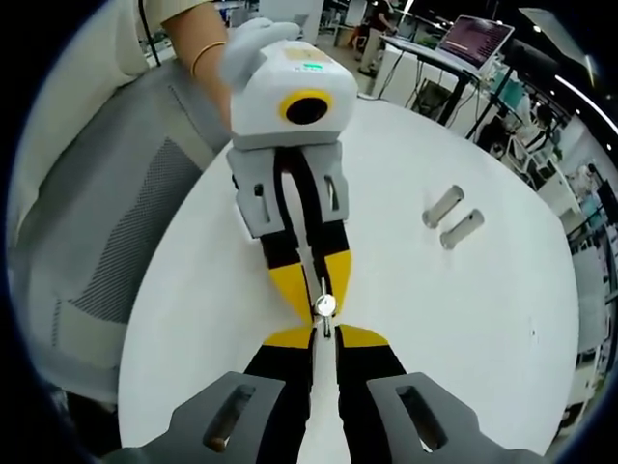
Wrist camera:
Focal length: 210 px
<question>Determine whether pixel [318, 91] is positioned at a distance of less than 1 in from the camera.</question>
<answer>No.</answer>
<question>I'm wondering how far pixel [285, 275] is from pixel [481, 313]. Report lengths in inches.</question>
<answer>~9.9 in</answer>
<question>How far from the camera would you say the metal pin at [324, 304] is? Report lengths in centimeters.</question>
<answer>The depth is 11.1 cm.</answer>
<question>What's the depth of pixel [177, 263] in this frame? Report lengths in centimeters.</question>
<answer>That's 17.3 cm.</answer>
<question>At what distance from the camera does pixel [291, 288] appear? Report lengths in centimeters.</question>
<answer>Depth: 12.6 cm.</answer>
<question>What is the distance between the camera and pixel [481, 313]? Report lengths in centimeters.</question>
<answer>I'd estimate 18.9 cm.</answer>
